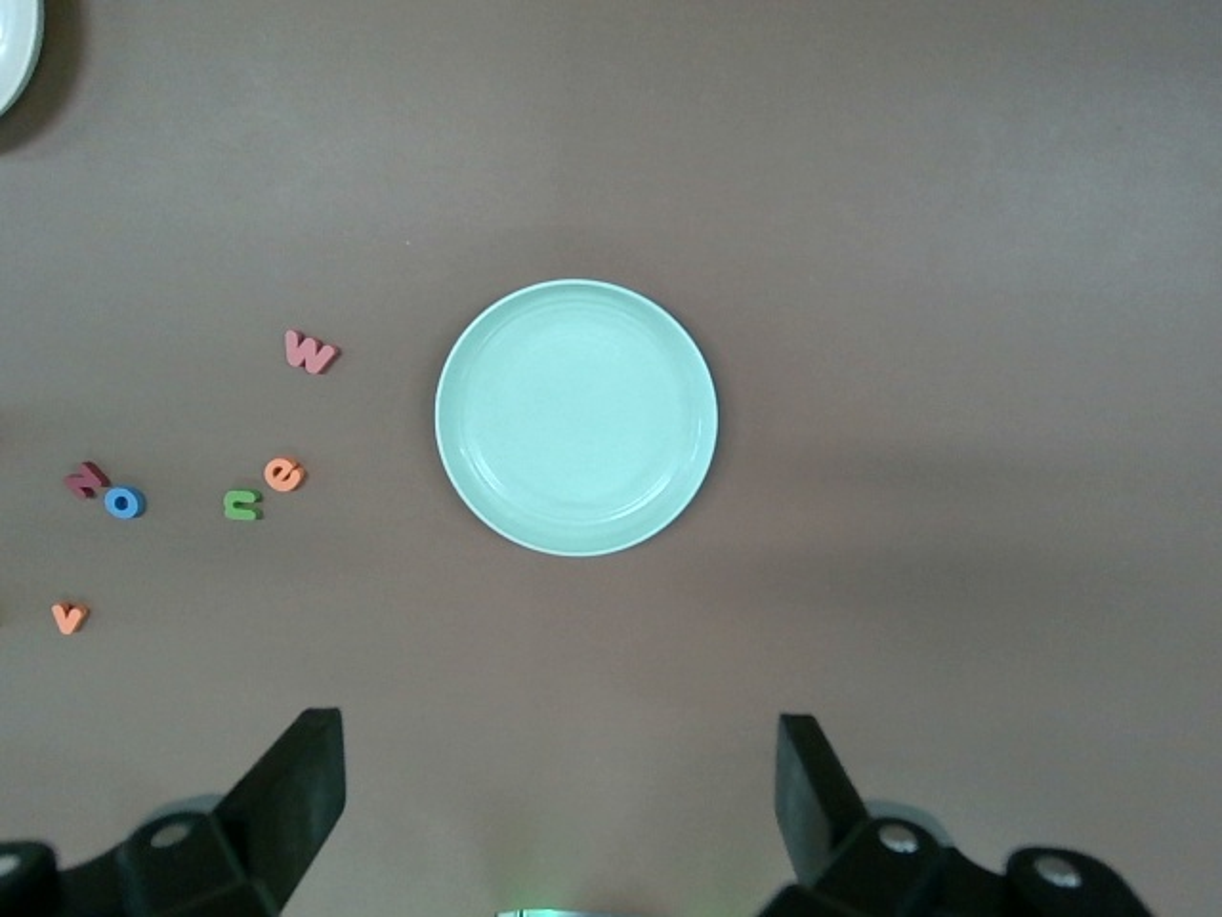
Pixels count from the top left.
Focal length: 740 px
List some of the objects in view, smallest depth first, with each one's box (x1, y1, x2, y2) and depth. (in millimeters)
- pink letter w: [284, 331, 338, 374]; 534 mm
- turquoise plate: [435, 279, 718, 556]; 539 mm
- blue letter o: [105, 485, 147, 520]; 561 mm

